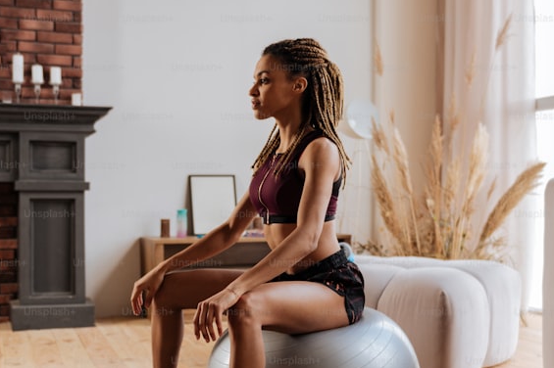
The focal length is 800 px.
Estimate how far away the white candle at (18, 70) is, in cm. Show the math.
Opposite edges: (17, 52), (17, 84)
Real size ≈ 16.9 cm
Size in the image = 84 − 52 = 32 px
Distance = focal length × real size / size in the image = 800 × 16.9 / 32 = 422.5 cm
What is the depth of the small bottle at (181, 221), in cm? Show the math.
Opposite edges: (181, 208), (181, 237)
Real size ≈ 18.1 cm
Size in the image = 237 − 208 = 29 px
Distance = focal length × real size / size in the image = 800 × 18.1 / 29 = 499.3 cm
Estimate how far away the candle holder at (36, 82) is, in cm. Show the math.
Opposite edges: (35, 63), (37, 101)
Real size ≈ 21.0 cm
Size in the image = √((37 − 35)² + (101 − 63)²) = 38 px
Distance = focal length × real size / size in the image = 800 × 21.0 / 38 = 442.1 cm
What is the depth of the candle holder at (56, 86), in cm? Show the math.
Opposite edges: (55, 65), (55, 102)
Real size ≈ 20.4 cm
Size in the image = 102 − 65 = 37 px
Distance = focal length × real size / size in the image = 800 × 20.4 / 37 = 441.1 cm
